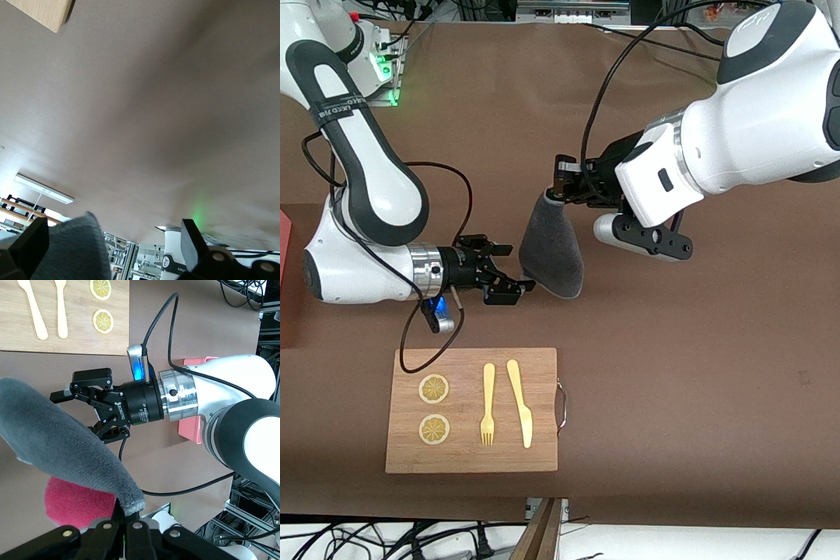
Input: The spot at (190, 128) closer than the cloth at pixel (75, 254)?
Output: no
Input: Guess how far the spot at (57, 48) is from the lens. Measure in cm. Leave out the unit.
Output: 28.0
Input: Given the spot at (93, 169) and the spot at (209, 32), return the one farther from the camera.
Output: spot at (93, 169)
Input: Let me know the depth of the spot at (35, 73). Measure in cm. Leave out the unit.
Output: 33.1
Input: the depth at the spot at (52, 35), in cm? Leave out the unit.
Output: 26.6
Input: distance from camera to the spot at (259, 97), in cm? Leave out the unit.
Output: 26.0
